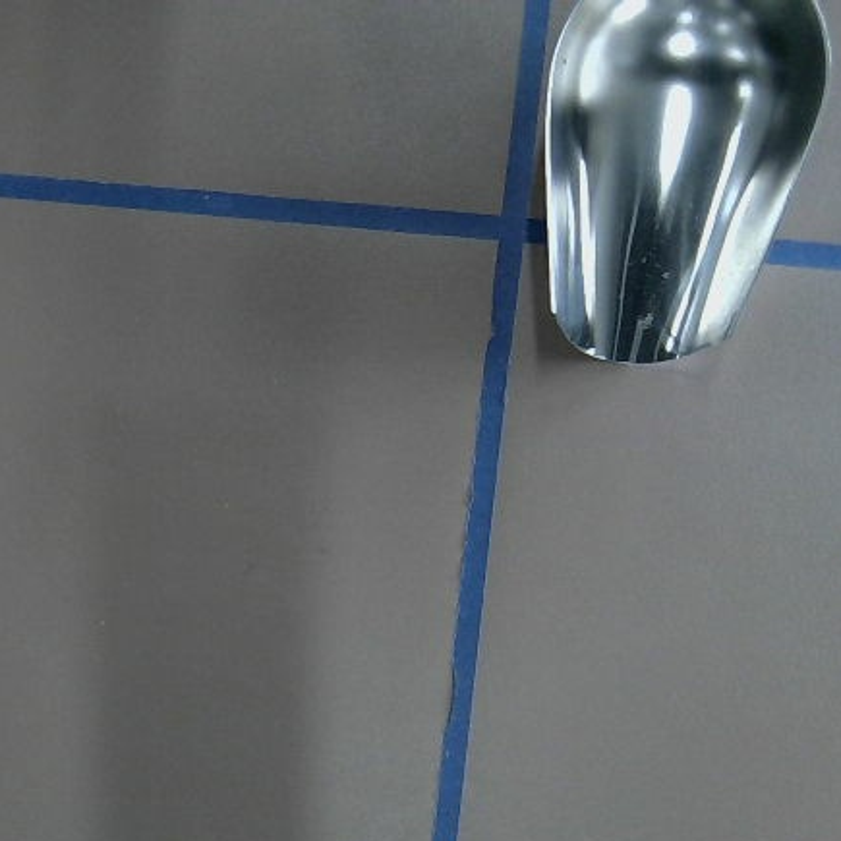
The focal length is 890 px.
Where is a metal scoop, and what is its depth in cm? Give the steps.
Location: (681, 101)
Edge pixels: (548, 181), (791, 181)
Apparent size = 791 - 548 = 243 px
True size ~ 8.6 cm
Distance = focal length * true size / apparent size = 890 * 8.6 / 243 = 31.5 cm
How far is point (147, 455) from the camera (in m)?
0.37
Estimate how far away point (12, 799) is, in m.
0.38
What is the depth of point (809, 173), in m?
0.35
